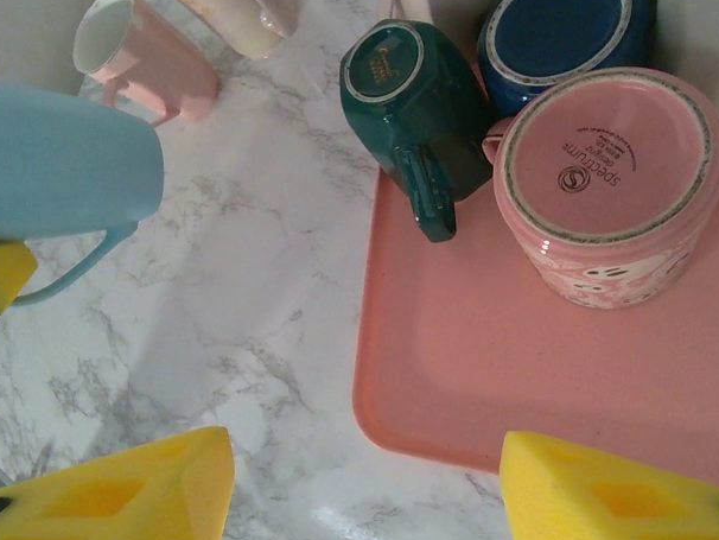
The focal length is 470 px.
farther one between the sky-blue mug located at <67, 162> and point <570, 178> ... sky-blue mug located at <67, 162>
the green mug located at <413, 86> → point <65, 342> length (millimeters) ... 490
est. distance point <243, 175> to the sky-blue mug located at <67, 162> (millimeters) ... 222
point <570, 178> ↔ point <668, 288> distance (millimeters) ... 123
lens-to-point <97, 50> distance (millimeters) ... 422
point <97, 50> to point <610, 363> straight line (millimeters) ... 484
